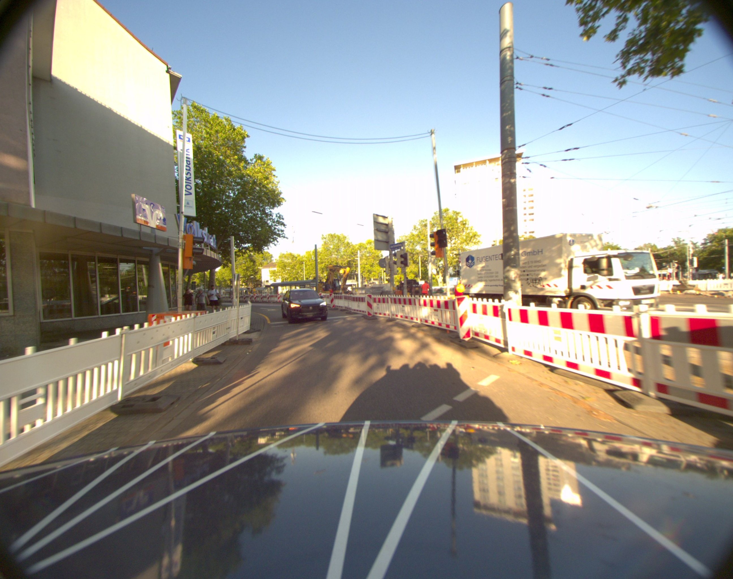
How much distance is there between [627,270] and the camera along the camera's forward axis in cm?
872

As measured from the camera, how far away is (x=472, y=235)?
176ft

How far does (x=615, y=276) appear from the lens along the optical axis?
8.86 metres

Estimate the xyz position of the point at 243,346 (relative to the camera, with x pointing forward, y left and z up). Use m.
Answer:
(7.66, 3.69, -1.61)

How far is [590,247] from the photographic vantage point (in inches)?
425

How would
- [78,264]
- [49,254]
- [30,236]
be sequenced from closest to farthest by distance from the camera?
1. [30,236]
2. [49,254]
3. [78,264]

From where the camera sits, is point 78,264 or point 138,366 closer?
point 138,366

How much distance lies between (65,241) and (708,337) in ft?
57.0

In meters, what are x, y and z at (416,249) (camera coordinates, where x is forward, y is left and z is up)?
(55.06, -10.48, 9.23)

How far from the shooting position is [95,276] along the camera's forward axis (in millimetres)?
10050

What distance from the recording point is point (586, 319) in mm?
9744

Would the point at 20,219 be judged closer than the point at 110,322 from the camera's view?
Yes

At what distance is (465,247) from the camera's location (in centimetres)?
5281

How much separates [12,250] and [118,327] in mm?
5492

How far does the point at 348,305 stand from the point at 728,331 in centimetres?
1418

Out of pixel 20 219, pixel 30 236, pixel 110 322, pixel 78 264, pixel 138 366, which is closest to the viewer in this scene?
pixel 138 366

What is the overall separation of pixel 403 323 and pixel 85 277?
41.1 feet

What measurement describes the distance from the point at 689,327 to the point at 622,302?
1660mm

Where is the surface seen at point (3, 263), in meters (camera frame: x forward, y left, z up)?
(6.09, 8.63, 0.69)

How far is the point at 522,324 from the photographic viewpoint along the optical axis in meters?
4.44

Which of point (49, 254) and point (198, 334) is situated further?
point (49, 254)

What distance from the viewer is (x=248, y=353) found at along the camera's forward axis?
730 centimetres

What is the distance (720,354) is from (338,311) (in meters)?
16.2
